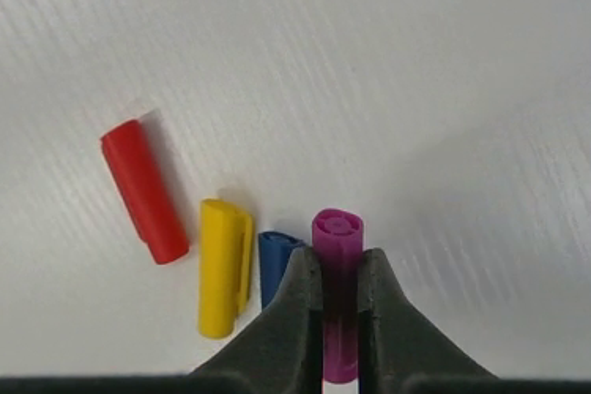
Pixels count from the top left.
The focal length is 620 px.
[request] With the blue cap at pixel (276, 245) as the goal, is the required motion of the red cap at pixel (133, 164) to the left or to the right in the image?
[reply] right
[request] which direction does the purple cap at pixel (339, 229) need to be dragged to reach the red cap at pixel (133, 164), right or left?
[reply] left
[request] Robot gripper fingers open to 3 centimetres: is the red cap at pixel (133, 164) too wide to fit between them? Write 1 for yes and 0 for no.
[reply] 0
